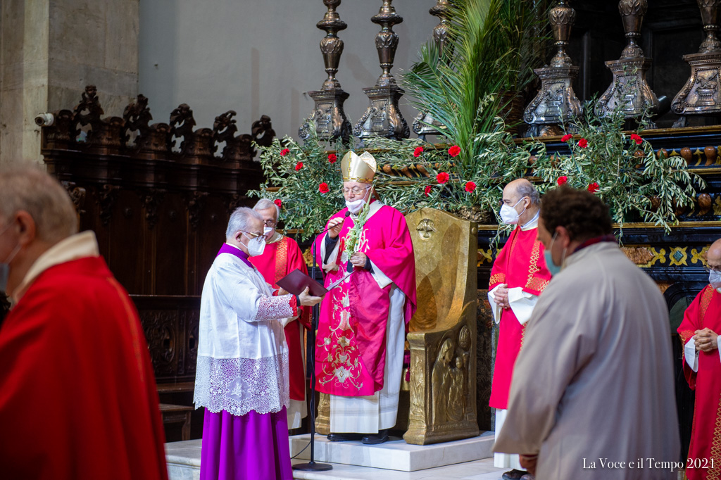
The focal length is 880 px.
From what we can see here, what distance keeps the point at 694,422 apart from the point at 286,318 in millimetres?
2329

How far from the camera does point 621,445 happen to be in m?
2.38

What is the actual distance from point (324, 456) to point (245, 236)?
1.64 meters

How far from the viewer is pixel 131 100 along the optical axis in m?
8.77

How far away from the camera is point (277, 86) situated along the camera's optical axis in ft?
33.6

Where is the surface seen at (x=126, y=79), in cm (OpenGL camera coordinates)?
(-234, 161, -878)

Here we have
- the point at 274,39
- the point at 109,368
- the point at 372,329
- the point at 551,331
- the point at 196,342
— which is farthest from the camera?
the point at 274,39

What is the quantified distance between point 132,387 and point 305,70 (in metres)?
8.82

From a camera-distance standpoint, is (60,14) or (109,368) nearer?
(109,368)

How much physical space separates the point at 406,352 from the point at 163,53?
4.88 meters

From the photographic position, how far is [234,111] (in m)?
8.88

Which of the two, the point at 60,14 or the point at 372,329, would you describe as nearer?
the point at 372,329

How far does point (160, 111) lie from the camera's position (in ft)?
30.1

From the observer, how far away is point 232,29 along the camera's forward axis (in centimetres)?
984

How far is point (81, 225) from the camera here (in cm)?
770

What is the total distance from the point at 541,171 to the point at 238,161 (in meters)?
3.76

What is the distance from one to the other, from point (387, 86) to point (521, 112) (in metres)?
1.26

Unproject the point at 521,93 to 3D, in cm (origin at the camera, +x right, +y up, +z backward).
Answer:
(148, 135, -809)

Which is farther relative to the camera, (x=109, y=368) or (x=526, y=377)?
(x=526, y=377)

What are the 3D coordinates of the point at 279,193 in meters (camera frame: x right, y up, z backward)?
(-0.66, 0.38, -7.17)

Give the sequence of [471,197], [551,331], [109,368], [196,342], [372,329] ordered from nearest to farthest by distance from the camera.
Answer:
[109,368] → [551,331] → [372,329] → [471,197] → [196,342]

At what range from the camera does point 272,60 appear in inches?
402

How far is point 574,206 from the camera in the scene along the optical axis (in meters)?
2.47
